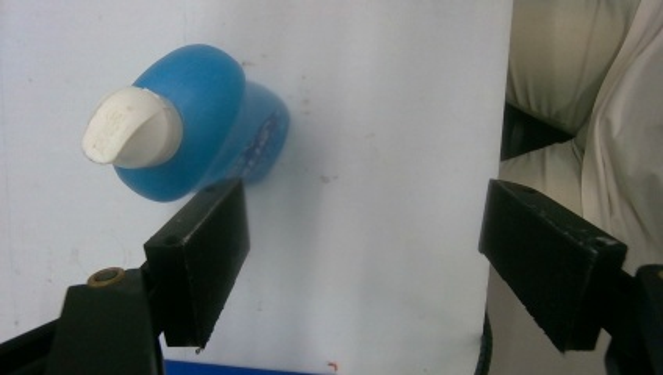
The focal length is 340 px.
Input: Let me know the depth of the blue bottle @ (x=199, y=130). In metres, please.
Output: 0.153 m, roughly.
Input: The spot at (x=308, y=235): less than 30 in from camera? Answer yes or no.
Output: yes
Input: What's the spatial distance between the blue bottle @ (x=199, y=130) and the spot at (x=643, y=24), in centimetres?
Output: That's roughly 49.7 cm.
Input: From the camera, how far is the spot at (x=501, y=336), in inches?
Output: It's roughly 23.4 in from the lens.
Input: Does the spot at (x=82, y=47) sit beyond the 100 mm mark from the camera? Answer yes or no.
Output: yes
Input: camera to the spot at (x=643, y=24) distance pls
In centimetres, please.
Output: Approximately 38.0 cm.
